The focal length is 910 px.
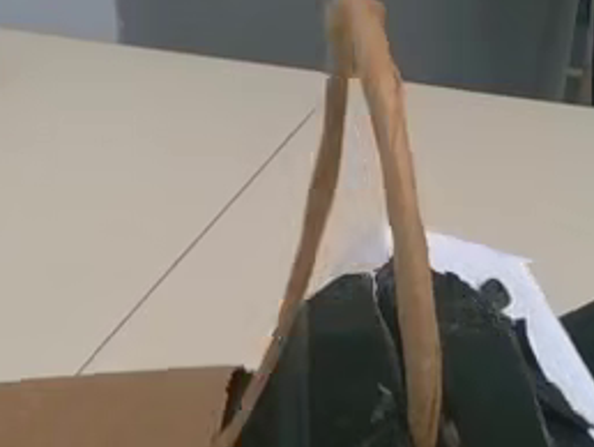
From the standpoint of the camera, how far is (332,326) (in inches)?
2.84

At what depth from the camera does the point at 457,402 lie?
6.6cm

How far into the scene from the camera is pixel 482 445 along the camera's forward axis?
0.206ft

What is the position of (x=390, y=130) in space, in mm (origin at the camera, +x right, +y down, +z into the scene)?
(8, -8, 74)

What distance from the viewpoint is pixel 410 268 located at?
7.1 centimetres

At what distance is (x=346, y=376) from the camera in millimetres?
67

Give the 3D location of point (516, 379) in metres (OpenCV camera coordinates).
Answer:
(0.017, 0.012, 0.069)

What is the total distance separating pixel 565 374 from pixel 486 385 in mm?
99

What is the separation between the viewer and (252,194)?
503mm

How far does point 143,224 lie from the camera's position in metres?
0.481

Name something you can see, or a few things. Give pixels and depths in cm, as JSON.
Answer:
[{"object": "twisted handle", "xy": [397, 167], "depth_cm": 7.3}]

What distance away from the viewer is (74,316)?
415mm
